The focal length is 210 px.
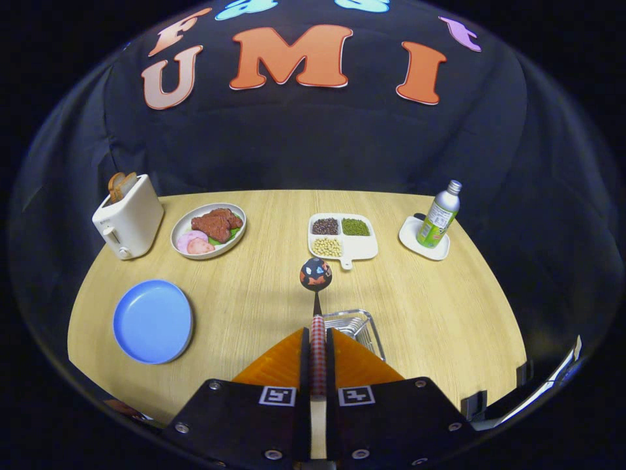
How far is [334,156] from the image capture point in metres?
0.685

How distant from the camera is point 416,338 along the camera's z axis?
297mm

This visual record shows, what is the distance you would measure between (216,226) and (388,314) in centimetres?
44.5

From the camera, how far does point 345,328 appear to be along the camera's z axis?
0.968ft

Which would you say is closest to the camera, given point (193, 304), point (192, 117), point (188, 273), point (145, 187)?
point (193, 304)

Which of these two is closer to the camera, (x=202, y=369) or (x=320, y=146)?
(x=202, y=369)

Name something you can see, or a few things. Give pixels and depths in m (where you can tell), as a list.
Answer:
- white toaster [128,217]
- wire cutlery holder [360,324]
- round wooden table [443,307]: 0.343 m
- blue plate [152,321]: 0.298 m
- spoon [316,281]: 0.200 m
- bottle [440,215]: 0.397 m

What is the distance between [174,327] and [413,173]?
0.878 m

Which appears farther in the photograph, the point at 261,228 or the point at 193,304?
the point at 261,228

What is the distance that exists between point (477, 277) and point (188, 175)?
1075 millimetres

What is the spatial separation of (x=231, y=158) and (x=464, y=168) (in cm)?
89.7

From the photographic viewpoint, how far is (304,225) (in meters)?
0.538

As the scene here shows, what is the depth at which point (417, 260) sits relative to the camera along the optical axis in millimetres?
443

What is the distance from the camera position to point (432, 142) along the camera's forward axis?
1.960 ft

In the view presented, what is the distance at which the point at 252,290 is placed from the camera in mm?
383

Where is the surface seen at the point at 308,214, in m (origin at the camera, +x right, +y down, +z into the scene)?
(-0.012, -0.064, 0.575)

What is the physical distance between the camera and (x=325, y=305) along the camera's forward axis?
36.0 cm

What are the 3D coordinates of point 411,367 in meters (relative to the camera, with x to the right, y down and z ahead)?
(0.159, 0.245, 0.254)
